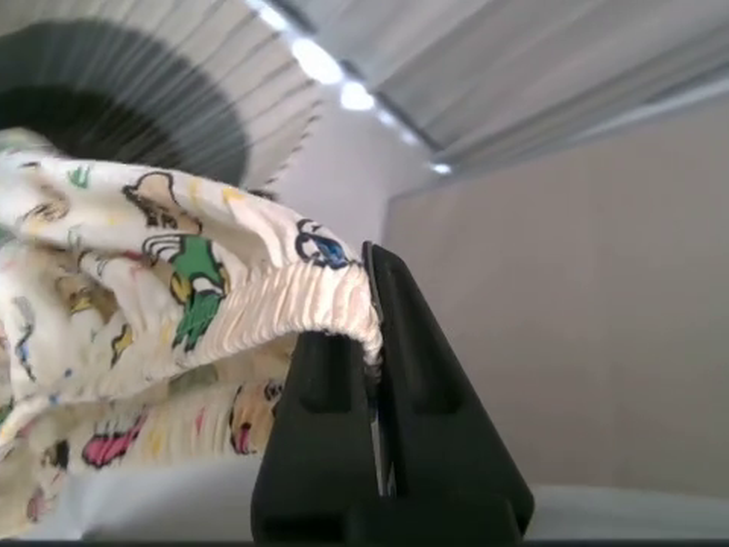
Question: Using depth, how far is the spot at pixel (457,239) from the spot at pixel (462,99)?
Answer: Approx. 1.7 feet

Question: does the spot at pixel (585,35) exceed 6 feet in distance from the camera
Answer: No

Question: what is distance of the spot at pixel (462,99) to the camera
Answer: Approx. 5.0 feet

Question: Give me the range from the camera to the spot at pixel (236,474).
Answer: Approx. 3.0 feet

Question: How much distance separates the camera from the spot at pixel (530,101)?
Answer: Approx. 4.9 feet

